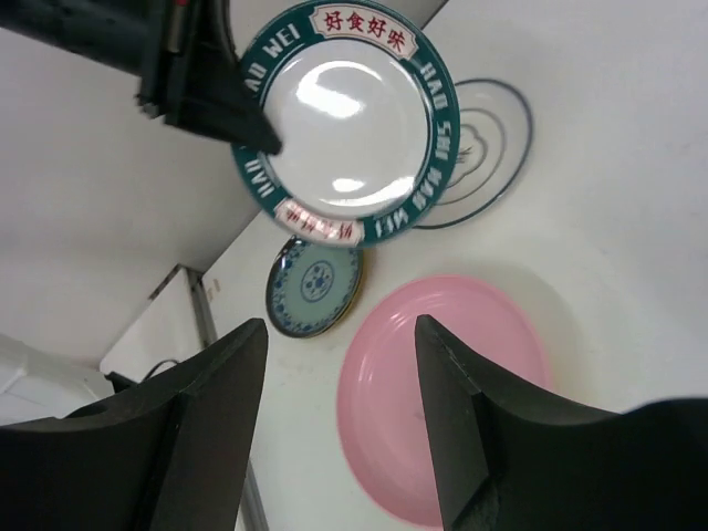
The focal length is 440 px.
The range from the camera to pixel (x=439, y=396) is 4.1 inches.
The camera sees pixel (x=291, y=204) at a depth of 14.2 inches.
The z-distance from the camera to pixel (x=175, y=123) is 12.3 inches.
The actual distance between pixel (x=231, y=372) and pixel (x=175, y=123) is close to 10.4 inches.
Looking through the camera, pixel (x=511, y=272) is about 15.3 inches away.
